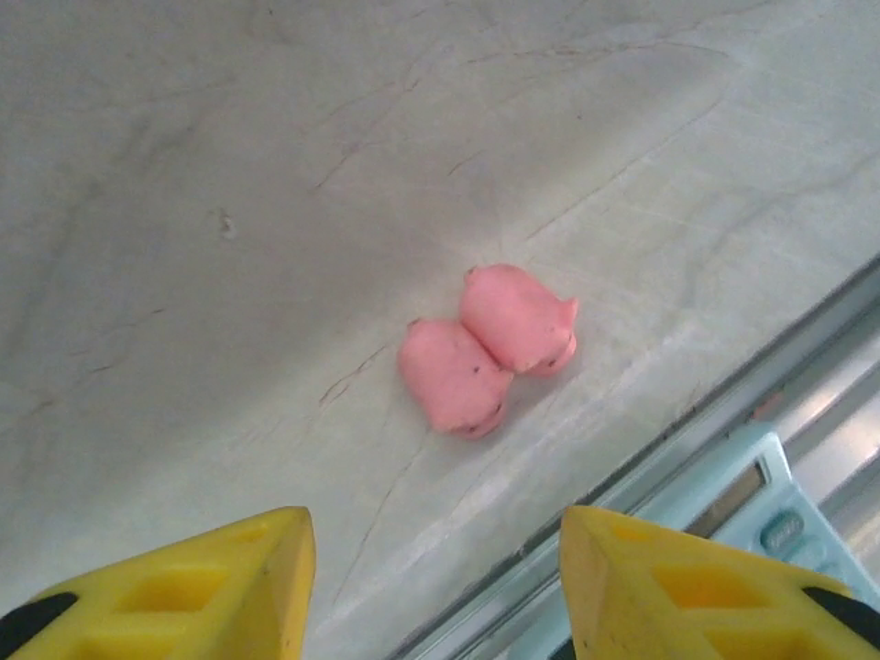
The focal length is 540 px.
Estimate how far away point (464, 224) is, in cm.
20.5
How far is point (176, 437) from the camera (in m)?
0.194
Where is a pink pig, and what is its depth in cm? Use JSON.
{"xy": [512, 312], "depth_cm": 18.3}
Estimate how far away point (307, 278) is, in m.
0.199
